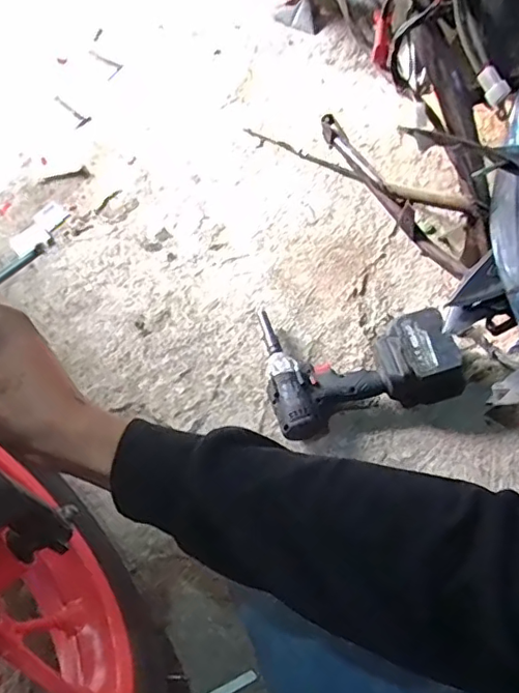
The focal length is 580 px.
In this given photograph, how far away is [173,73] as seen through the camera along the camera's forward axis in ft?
4.04

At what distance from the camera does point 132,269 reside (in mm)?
1008

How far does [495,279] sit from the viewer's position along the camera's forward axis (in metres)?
0.71

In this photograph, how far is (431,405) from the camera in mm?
811

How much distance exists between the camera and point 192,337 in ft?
3.03

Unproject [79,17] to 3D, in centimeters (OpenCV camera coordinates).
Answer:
(-36.7, -67.4, 132.6)

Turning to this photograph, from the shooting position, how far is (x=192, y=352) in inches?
35.77

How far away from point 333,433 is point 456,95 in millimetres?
453

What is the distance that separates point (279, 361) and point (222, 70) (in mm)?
677

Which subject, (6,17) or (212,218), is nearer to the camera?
(212,218)

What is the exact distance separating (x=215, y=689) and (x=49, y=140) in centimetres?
100.4

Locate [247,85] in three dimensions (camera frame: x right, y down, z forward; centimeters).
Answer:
(-1.9, -49.1, 117.1)

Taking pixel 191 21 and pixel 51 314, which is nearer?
pixel 51 314

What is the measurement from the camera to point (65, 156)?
1.15 meters

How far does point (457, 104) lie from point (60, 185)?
0.72 m

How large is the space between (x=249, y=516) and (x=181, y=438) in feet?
0.22

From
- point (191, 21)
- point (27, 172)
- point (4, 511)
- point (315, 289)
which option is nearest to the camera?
point (4, 511)

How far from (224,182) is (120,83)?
36.2 cm

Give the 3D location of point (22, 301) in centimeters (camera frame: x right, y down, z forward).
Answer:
(-38.4, -6.8, 99.9)

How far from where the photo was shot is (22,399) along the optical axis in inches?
13.48

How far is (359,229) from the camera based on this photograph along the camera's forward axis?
3.231ft

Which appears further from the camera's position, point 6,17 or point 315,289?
point 6,17

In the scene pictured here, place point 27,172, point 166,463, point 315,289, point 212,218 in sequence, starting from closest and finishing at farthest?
point 166,463 < point 315,289 < point 212,218 < point 27,172
